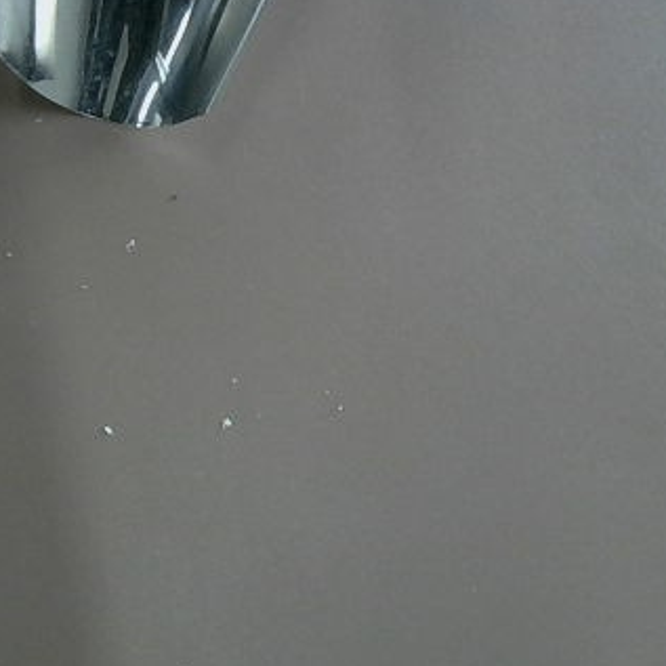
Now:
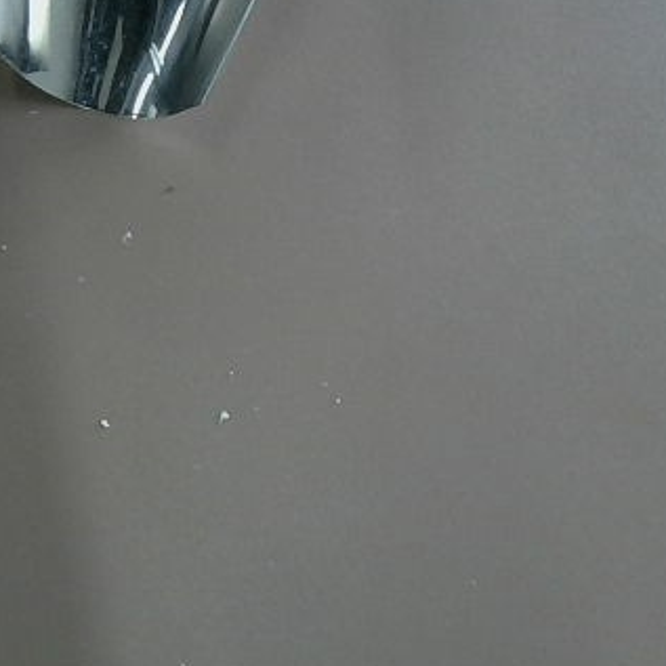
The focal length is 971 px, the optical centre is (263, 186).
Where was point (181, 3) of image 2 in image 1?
[187, 12]
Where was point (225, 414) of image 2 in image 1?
[228, 422]
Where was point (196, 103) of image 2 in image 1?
[200, 112]
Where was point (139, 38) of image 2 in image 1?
[145, 47]
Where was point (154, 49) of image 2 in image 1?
[160, 58]
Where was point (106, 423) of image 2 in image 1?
[108, 429]
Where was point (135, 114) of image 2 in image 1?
[140, 122]
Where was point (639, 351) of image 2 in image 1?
[641, 361]
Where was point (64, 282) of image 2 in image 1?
[67, 289]
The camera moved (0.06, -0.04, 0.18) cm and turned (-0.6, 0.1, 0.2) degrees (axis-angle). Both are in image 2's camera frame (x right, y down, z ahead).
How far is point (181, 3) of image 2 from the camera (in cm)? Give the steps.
In image 1: (187, 12)
Lens distortion: small
With the camera's turn undone = (187, 12) rotated by (0.6, -0.1, -0.2) degrees = (185, 2)
Parallax in x = 185 - 181 = 4 px, too small to triangulate
Depth by eye: about 29.2 cm
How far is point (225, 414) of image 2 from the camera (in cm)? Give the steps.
In image 1: (228, 422)
Lens distortion: small
With the camera's turn undone = (228, 422) rotated by (0.6, -0.1, -0.2) degrees = (227, 411)
Parallax in y = 411 - 414 = -3 px, too small to triangulate
Depth by eye: about 32.1 cm
